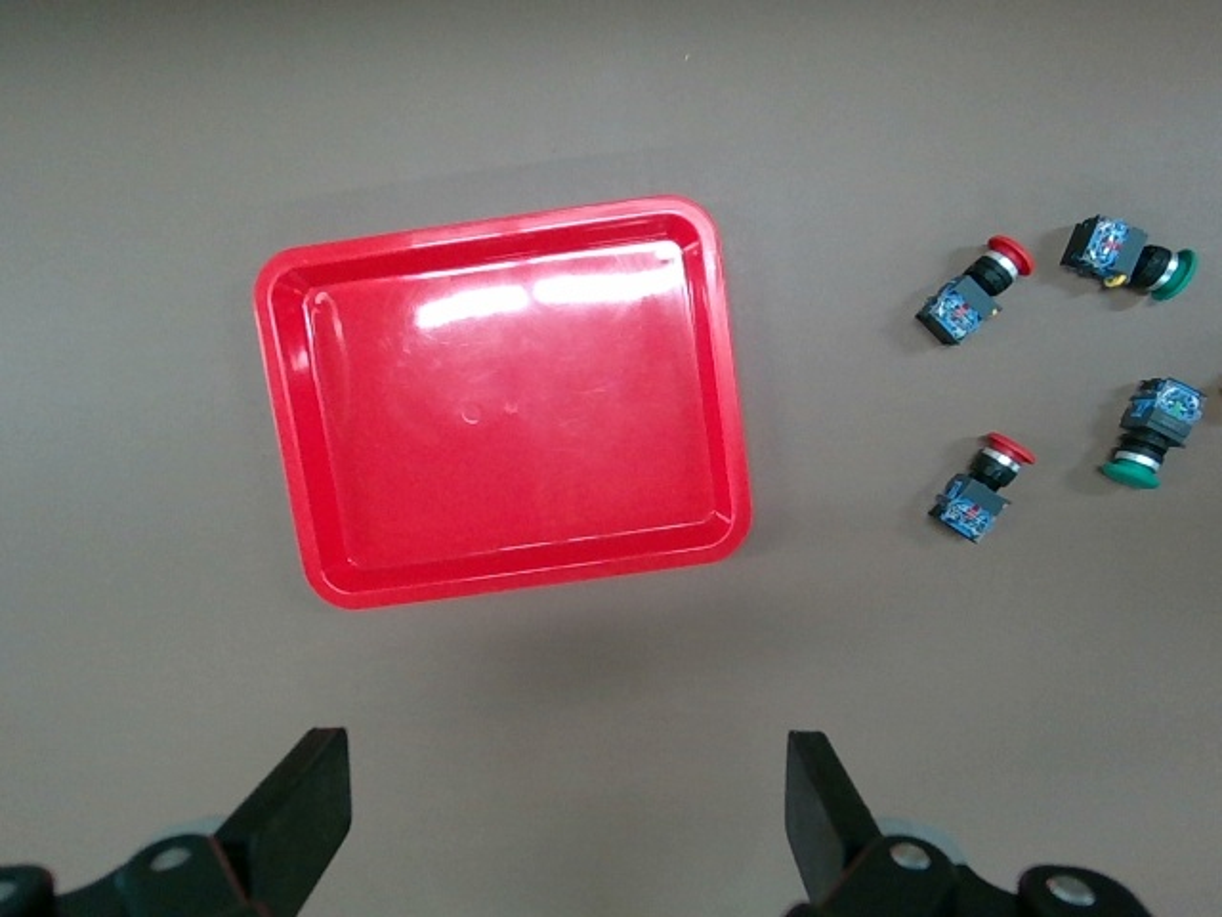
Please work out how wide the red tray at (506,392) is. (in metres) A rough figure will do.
0.33 m.
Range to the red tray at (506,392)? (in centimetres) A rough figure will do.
55 cm.
